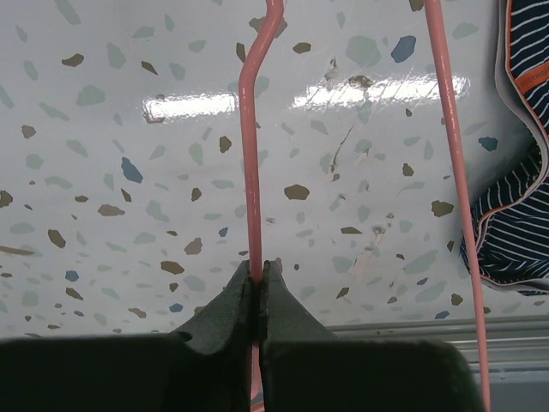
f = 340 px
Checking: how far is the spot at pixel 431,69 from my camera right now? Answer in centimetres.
20.3 cm
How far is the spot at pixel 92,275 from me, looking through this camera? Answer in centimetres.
30.7 cm
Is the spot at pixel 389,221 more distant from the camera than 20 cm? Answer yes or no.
yes
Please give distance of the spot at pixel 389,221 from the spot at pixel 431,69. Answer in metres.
0.118 m
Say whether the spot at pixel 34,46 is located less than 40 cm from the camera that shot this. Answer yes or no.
yes
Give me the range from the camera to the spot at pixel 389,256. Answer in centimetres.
29.3 cm
